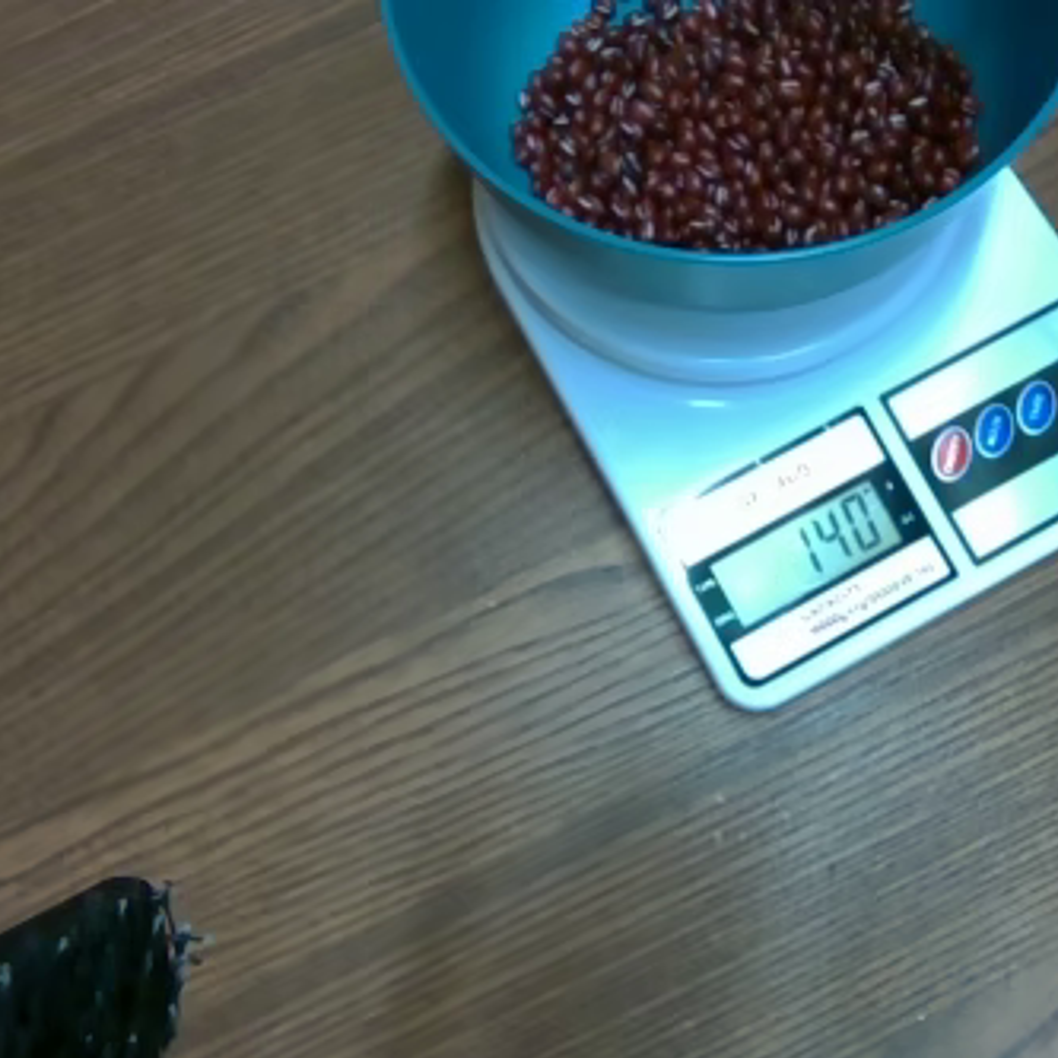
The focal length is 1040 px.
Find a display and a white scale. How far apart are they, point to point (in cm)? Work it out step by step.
Display: pixel (834, 538), depth ≈ 29.2 cm
White scale: pixel (868, 443), depth ≈ 29.5 cm
Gap in the image plane ≈ 2.9 cm
Depth gap = 29.5 − 29.2 = 0.3 cm
Total distance = √(gap in the image plane² + depth gap²) = √(2.9² + 0.3²) = 2.9 cm
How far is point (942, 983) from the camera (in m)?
0.283
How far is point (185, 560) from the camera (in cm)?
31.4
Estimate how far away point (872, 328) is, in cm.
28.8
